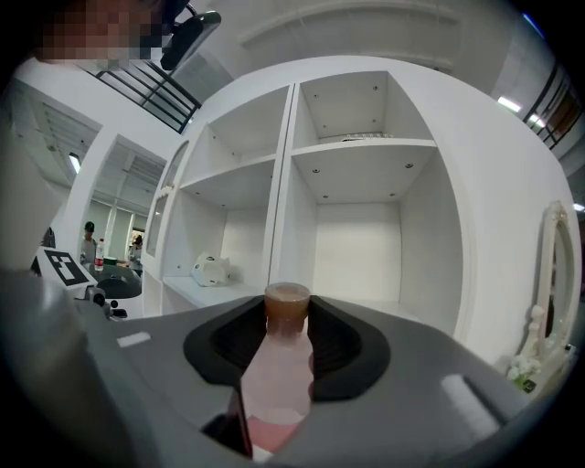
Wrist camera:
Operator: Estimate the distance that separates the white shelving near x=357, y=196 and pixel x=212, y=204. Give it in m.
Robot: 0.563 meters
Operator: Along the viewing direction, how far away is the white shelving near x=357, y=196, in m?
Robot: 0.371 meters
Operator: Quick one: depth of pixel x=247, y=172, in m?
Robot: 0.313 meters
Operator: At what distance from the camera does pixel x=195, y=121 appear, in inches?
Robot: 57.5 inches
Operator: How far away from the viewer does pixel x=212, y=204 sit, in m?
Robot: 0.548 meters
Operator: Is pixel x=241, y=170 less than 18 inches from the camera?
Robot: Yes
